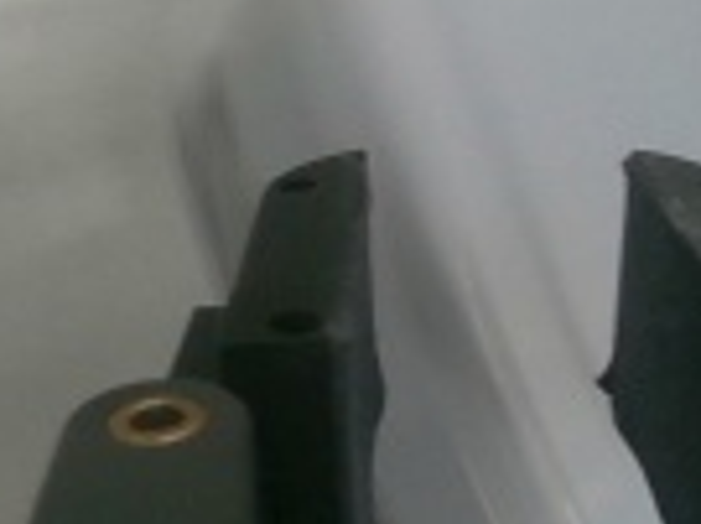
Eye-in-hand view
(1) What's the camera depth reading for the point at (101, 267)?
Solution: 17.3 centimeters.
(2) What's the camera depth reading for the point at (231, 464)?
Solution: 6.9 centimeters.
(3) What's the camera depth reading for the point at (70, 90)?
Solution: 19.4 centimeters.
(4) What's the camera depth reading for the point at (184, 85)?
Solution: 20.3 centimeters.
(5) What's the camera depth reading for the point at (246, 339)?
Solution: 8.0 centimeters.
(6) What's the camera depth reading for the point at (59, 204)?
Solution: 17.9 centimeters.
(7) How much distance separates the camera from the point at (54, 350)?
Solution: 16.3 centimeters.
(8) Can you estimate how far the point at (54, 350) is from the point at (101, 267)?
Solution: 1.6 centimeters.
